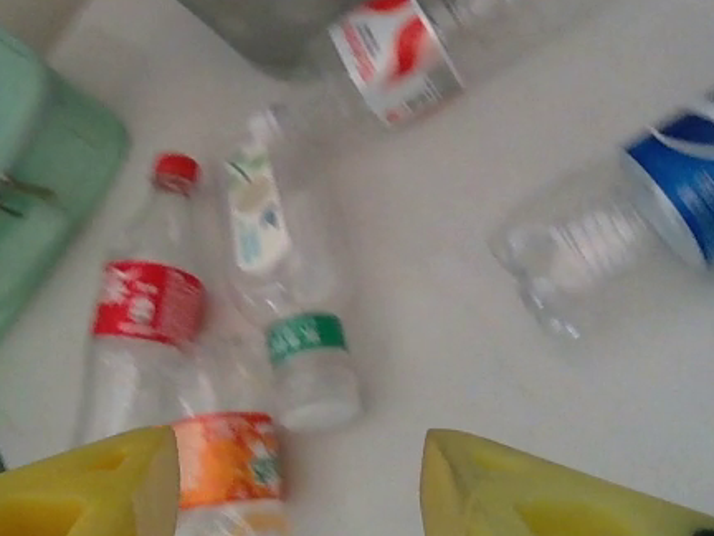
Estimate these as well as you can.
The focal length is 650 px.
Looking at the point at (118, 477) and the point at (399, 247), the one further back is the point at (399, 247).
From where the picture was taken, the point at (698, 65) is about 322 mm away.
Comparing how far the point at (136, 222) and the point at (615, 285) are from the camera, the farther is the point at (136, 222).
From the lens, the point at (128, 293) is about 360 mm away.
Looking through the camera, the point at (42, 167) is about 441 mm away.
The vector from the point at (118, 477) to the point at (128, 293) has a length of 304 mm.
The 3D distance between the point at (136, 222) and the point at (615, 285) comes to 280 mm.
